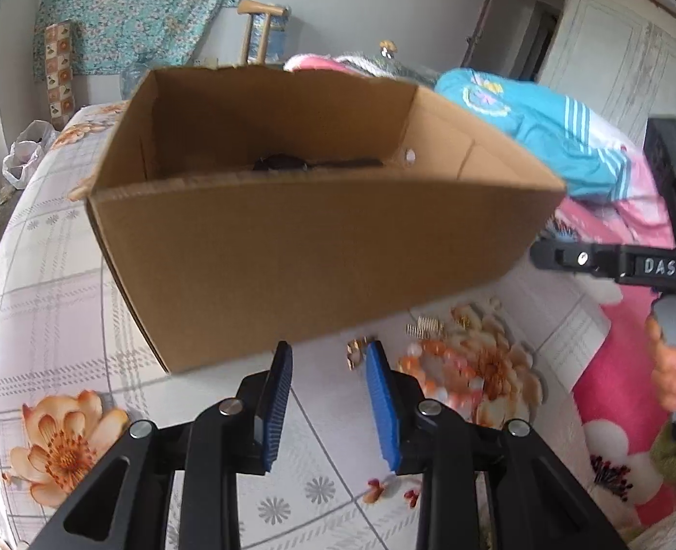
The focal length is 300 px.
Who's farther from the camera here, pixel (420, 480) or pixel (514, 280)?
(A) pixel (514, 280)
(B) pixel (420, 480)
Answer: A
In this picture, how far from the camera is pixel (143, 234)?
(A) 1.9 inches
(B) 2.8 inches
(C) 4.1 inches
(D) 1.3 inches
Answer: B
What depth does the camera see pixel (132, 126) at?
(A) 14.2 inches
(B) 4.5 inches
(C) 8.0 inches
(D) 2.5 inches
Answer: B
